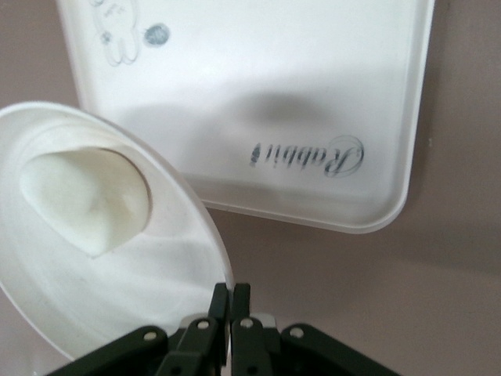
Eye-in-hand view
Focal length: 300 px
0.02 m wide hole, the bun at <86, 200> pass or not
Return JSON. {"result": false}
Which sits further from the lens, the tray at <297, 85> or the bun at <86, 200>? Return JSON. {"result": "tray"}
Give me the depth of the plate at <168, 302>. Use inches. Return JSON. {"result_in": 8.2}
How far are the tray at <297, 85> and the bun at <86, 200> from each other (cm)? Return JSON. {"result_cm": 15.1}
